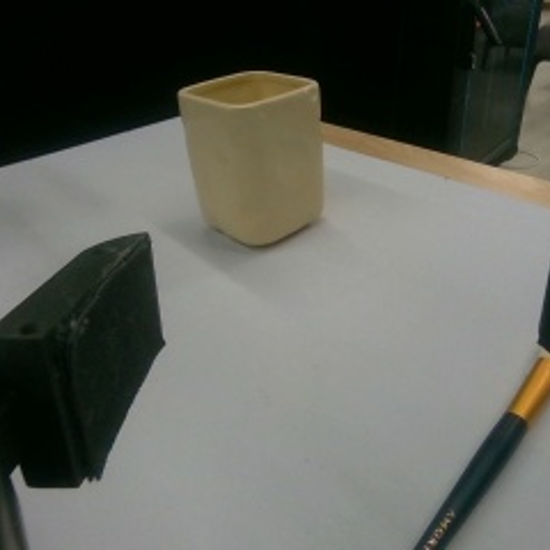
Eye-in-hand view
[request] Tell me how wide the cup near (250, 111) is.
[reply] 10 cm
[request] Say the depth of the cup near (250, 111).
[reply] 32 cm
